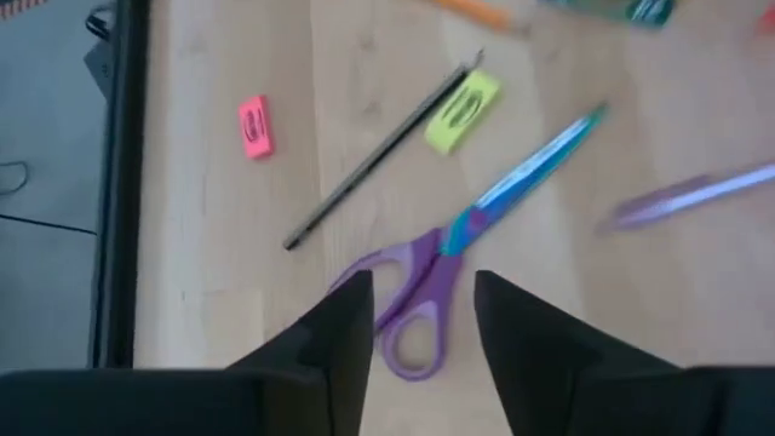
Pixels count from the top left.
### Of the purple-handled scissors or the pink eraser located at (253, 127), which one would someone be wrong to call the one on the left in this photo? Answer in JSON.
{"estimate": "the purple-handled scissors"}

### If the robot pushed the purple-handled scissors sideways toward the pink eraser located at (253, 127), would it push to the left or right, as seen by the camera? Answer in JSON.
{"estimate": "left"}

